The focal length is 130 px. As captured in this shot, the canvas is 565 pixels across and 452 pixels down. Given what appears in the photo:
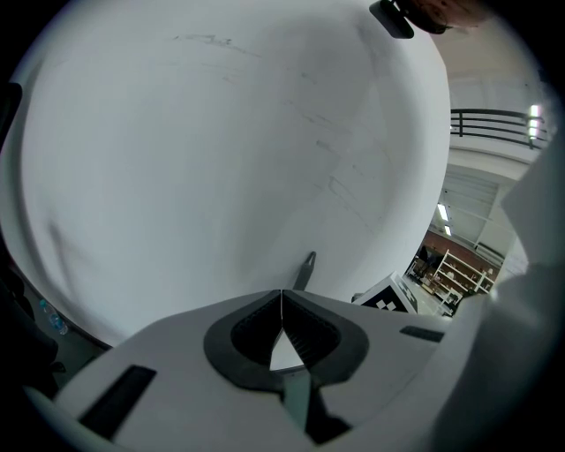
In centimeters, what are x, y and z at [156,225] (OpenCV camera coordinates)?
(-20.1, 0.2, 17.1)

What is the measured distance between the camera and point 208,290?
9.37 inches

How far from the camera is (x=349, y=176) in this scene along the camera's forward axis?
20.6 cm

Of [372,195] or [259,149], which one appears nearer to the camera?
[259,149]

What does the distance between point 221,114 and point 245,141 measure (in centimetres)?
5.2

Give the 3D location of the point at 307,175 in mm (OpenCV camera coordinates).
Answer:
(40, -73, 188)

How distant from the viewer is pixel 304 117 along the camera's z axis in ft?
0.510

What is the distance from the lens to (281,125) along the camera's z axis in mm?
154

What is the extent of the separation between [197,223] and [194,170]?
0.078 m

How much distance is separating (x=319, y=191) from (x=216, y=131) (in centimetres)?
17.0

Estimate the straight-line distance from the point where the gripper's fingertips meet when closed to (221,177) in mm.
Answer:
159

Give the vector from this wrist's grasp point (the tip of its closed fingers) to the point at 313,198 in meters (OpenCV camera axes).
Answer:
(0.045, -0.095, 0.097)

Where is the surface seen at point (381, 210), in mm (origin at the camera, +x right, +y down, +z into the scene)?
(230, -31, 259)

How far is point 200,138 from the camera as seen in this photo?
0.142m

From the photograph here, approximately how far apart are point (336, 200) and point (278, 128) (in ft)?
0.483

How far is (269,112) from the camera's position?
0.472 feet

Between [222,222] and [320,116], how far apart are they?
218 millimetres

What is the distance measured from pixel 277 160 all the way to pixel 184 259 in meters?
0.227

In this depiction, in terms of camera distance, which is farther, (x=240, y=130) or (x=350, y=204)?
(x=350, y=204)

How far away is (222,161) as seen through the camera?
0.160 meters

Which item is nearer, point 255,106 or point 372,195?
point 255,106

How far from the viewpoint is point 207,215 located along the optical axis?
184 millimetres

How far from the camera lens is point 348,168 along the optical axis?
0.657ft

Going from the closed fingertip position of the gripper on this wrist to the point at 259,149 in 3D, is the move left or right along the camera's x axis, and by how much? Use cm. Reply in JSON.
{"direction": "left", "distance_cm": 3.5}
